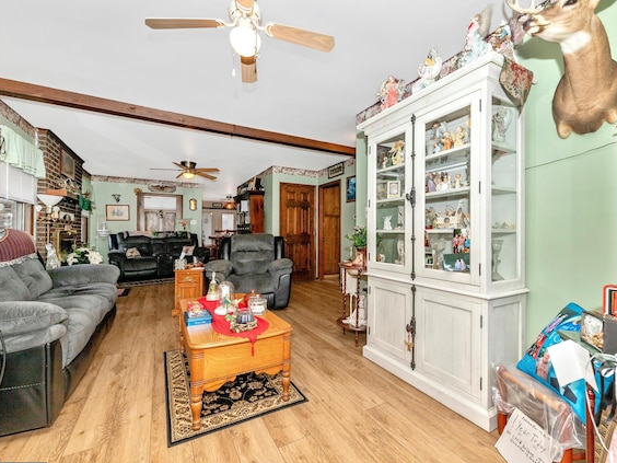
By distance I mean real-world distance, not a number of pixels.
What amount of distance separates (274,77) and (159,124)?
199 centimetres

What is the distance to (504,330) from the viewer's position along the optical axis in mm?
1764

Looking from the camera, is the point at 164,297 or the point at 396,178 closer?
the point at 396,178

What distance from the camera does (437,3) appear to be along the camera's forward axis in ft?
5.95

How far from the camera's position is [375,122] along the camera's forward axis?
8.13 feet

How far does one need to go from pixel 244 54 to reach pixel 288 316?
9.79ft

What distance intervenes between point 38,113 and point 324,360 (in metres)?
4.66

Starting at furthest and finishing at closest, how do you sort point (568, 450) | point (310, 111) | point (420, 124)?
point (310, 111), point (420, 124), point (568, 450)

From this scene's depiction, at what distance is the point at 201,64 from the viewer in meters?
2.53

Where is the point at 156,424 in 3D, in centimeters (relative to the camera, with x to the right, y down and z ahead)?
(-89, 113, 167)

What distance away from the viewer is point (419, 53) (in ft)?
7.68

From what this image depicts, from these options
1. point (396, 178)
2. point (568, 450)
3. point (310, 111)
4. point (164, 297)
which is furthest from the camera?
point (164, 297)

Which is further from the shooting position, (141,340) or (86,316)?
(141,340)

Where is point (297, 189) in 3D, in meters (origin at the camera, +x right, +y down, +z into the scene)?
(-0.25, -0.95, 6.40)

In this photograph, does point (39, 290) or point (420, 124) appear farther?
point (39, 290)

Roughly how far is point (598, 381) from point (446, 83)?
1.78m

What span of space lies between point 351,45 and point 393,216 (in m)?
1.45

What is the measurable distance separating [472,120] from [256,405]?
2.30 meters

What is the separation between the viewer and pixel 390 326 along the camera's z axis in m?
2.34

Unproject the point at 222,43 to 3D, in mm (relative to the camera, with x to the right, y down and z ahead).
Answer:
(-685, -1508, 2231)

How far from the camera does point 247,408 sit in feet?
5.99

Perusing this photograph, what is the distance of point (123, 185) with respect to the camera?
7726 millimetres

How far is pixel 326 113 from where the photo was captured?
3590mm
